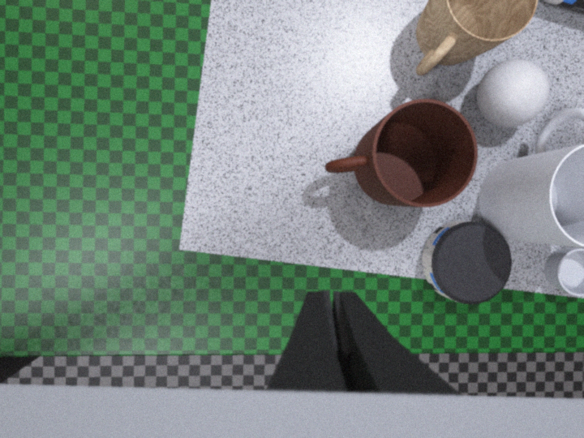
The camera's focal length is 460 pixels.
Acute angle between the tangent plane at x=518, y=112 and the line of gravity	41°
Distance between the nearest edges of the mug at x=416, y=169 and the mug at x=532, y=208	5.1 cm
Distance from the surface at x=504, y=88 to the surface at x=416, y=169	11.2 cm
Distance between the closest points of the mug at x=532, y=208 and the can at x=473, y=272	0.7 cm
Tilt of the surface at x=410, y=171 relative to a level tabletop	0°
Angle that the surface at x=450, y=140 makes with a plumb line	2°
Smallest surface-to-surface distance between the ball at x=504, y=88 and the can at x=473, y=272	10.1 cm
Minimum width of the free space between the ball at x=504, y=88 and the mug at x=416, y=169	5.1 cm
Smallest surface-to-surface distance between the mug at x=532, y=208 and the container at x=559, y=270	2.4 cm
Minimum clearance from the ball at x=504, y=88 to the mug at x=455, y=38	1.7 cm
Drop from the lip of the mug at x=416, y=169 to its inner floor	8.0 cm
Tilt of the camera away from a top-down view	5°
